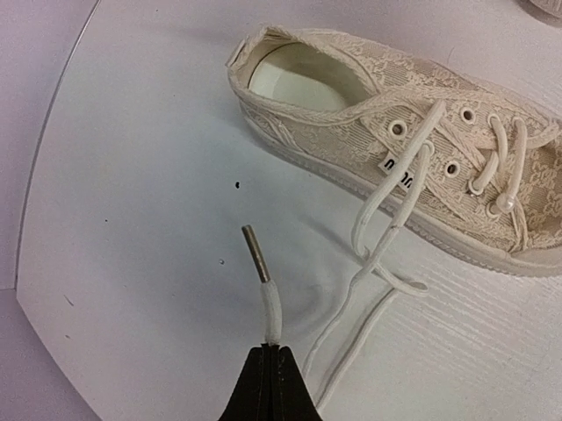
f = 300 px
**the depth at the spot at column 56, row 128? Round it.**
approx. 34 cm

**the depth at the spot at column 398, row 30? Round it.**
approx. 18 cm

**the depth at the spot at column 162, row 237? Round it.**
approx. 25 cm

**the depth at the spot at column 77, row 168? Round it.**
approx. 31 cm

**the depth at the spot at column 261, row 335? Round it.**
approx. 21 cm

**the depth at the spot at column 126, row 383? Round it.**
approx. 28 cm

